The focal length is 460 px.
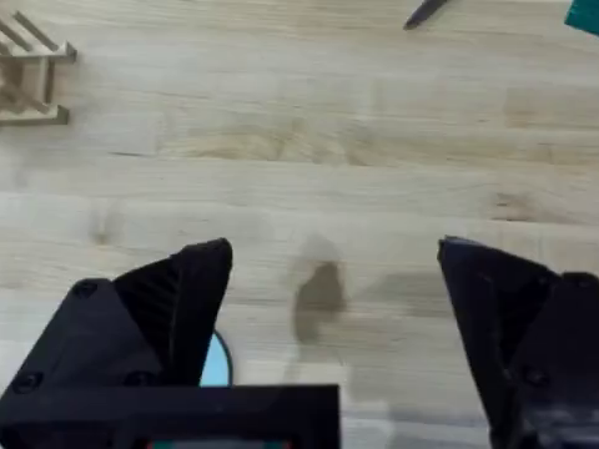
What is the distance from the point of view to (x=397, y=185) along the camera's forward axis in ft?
1.382

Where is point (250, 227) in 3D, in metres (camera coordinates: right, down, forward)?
(-0.045, 0.003, 0.429)

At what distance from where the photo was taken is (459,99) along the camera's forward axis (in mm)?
429

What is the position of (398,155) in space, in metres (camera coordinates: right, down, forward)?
(0.094, -0.066, 0.426)

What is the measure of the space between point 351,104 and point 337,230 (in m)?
0.125

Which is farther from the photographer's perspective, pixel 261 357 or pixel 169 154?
pixel 169 154

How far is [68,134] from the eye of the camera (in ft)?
1.531

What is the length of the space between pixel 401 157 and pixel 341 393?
0.220 m

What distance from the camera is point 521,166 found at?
41.1 centimetres

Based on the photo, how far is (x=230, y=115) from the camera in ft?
1.483

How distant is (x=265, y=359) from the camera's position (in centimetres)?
40.6

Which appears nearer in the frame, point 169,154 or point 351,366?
point 351,366

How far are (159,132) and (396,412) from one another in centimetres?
34.0

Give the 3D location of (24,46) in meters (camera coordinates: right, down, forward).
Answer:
(-0.269, -0.175, 0.465)

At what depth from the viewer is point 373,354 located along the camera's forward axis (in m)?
0.397

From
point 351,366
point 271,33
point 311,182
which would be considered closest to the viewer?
point 351,366

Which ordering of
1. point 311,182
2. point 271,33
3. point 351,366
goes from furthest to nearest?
1. point 271,33
2. point 311,182
3. point 351,366

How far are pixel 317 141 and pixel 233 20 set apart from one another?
0.158 meters

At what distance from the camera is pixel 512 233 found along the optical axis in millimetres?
401

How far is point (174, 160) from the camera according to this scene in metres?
0.449

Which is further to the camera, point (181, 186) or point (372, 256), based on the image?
point (181, 186)

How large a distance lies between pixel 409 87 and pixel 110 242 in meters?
0.321

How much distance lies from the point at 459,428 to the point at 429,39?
36.3 cm
